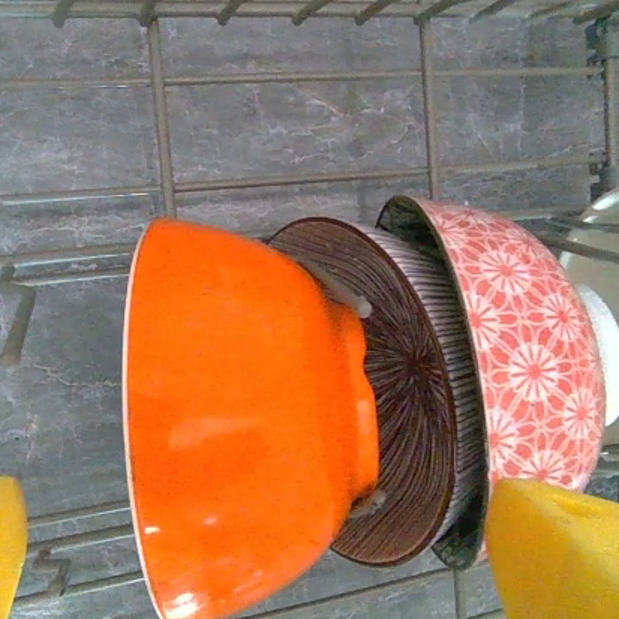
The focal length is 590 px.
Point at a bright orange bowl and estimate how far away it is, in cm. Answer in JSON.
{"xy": [252, 414], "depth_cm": 13.0}
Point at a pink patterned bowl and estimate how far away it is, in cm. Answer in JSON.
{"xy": [531, 331], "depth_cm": 14.2}
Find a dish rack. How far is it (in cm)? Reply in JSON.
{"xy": [517, 72], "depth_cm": 28.8}
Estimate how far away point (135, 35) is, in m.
0.244
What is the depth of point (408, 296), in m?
0.159
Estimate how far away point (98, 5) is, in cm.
24.0
